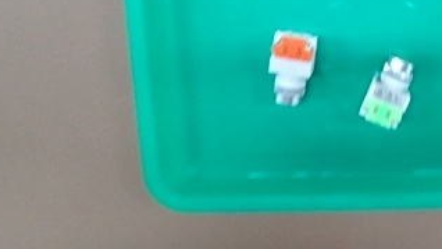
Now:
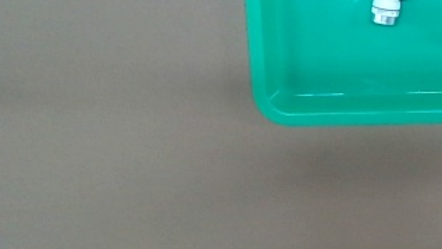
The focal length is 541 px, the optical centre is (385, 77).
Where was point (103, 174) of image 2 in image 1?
out of view
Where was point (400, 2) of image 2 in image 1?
[305, 80]
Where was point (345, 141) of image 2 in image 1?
[250, 228]
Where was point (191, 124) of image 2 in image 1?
[78, 209]
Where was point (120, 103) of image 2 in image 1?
out of view
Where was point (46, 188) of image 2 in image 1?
out of view
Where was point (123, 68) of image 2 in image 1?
out of view
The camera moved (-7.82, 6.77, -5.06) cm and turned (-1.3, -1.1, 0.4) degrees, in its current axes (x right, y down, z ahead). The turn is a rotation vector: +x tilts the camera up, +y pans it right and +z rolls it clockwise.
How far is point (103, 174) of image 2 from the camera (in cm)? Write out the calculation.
Same point in image 1: out of view, so can't triangulate
Estimated depth ≈ 58.5 cm
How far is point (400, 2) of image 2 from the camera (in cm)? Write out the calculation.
Same point in image 1: (305, 80)
Lens distortion: small
Corrected for the turn = (305, 80) rotated by (1.3, 1.1, -0.4) degrees = (316, 68)
Shift in x = 316 - 400 = -84 px
Pixels from centre = 316 - 385 = -69 px
Depth = (focal length · move right - pixels from centre · move ahead) / shift = (541 · (-7.82) - (-69) · (-5.06)) / (-84) = (-4230.62 - 349.14) / (-84) = -4579.76 / (-84) = 54.5 cm
